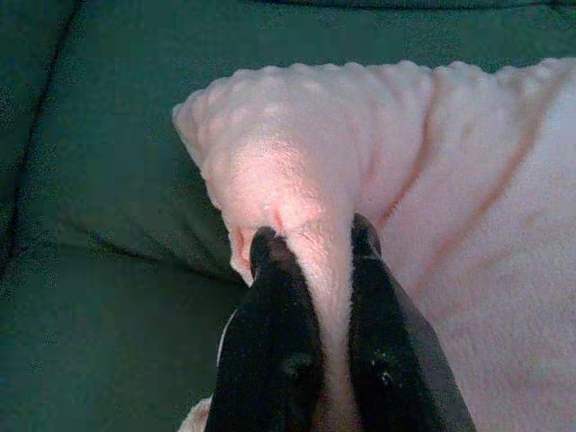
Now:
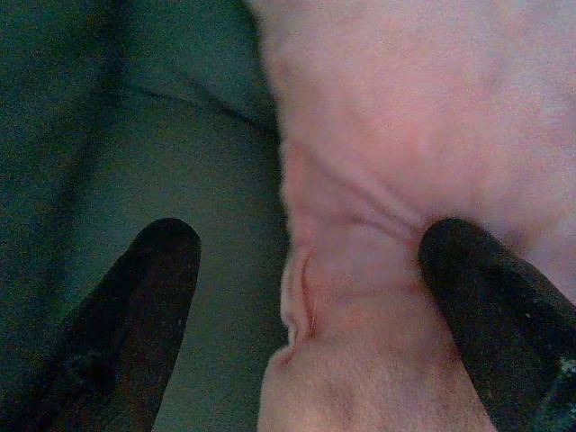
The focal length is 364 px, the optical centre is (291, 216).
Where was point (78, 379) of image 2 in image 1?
on the gripper
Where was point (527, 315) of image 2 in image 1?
on the gripper
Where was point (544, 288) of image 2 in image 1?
on the gripper
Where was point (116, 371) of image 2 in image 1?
on the gripper
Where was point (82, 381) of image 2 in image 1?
on the gripper
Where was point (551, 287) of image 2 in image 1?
on the gripper
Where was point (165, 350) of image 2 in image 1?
on the gripper
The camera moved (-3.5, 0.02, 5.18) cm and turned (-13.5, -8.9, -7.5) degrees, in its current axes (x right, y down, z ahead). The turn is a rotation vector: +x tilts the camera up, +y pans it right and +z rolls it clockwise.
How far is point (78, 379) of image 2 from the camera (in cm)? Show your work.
Same point in image 1: it moves with the camera, so can't triangulate
Depth ≈ 5.3 cm
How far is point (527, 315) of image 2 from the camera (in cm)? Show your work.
Same point in image 1: it moves with the camera, so can't triangulate
Depth ≈ 6.4 cm
